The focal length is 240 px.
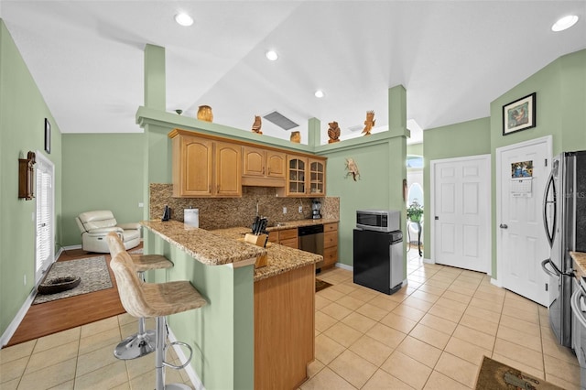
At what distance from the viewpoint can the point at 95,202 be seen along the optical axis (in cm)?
629

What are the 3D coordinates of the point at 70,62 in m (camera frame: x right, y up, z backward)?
(-2.90, 1.72, -3.06)

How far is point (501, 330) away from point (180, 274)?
10.7 feet

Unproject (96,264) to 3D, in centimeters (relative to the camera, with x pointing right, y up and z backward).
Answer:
(-395, -139, -473)

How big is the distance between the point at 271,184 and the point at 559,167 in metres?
3.29

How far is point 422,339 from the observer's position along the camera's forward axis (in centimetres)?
232

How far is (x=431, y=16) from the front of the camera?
7.38 feet

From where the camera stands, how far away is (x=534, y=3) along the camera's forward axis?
2.05 m

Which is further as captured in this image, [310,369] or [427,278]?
[427,278]

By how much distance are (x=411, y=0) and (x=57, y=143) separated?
279 inches

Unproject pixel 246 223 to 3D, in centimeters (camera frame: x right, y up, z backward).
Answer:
(-77, -48, -391)

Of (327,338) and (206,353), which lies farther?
(327,338)

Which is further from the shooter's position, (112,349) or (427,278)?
(427,278)

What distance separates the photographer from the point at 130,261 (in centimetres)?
144

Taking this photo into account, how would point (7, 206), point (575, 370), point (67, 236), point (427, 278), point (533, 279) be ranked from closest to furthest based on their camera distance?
point (575, 370), point (7, 206), point (533, 279), point (427, 278), point (67, 236)

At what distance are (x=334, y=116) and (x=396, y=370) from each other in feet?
13.7

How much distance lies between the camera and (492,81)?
3.23 m

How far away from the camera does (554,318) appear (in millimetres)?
2299

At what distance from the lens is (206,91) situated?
402 cm

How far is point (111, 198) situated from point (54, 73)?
158 inches

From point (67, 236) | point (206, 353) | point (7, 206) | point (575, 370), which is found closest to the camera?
point (206, 353)

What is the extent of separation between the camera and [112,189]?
21.3 ft

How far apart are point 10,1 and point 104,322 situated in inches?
127
